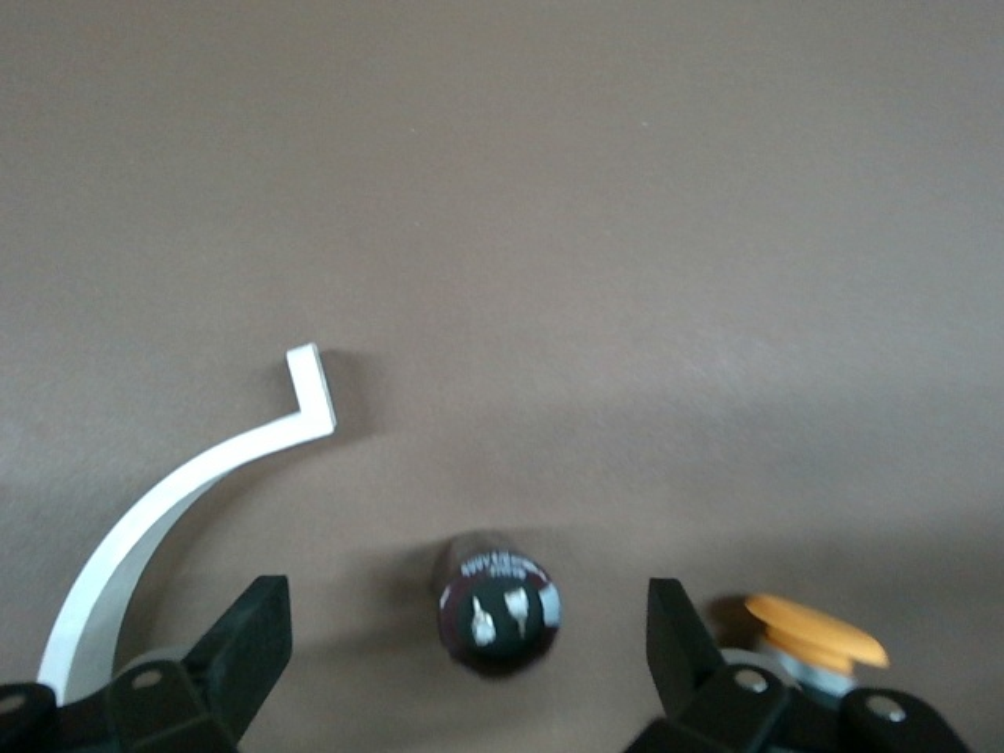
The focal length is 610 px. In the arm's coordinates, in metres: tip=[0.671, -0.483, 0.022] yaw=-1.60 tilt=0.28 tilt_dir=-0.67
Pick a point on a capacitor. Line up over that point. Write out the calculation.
Capacitor: pixel (499, 600)
Spot straight below the gripper: (468, 613)
Offset right in the picture ≈ 0.004 m
Offset up in the picture ≈ 0.009 m
Picture right, in the arm's axes = (cos(yaw), sin(yaw)) = (cos(-1.60), sin(-1.60)) = (-0.029, -1.000)
Picture up, in the arm's axes = (-sin(yaw), cos(yaw)) = (1.000, -0.029)
Move = offset right × picture right + offset up × picture up = 0.004 × (-0.029, -1.000) + 0.009 × (1.000, -0.029) = (0.009, -0.004) m
New position = tip + move = (0.671, -0.483) + (0.009, -0.004) = (0.680, -0.487) m
Distance to move = √(0.009² + (-0.004)²) = 0.010 m
Lined up to begin with (within 0.02 m)? 0.010 < 0.02, so yes
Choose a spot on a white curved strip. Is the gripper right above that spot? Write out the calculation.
White curved strip: pixel (174, 502)
Spot straight below the gripper: (468, 613)
Offset right in the picture ≈ -0.076 m
Offset up in the picture ≈ 0.032 m
Picture right, in the arm's axes = (cos(yaw), sin(yaw)) = (cos(-1.60), sin(-1.60)) = (-0.029, -1.000)
Picture up, in the arm's axes = (-sin(yaw), cos(yaw)) = (1.000, -0.029)
Move = offset right × picture right + offset up × picture up = -0.076 × (-0.029, -1.000) + 0.032 × (1.000, -0.029) = (0.034, 0.075) m
New position = tip + move = (0.671, -0.483) + (0.034, 0.075) = (0.705, -0.408) m
Distance to move = √(0.034² + 0.075²) = 0.082 m
Lined up (within 0.02 m)? 0.082 ≥ 0.02, so no
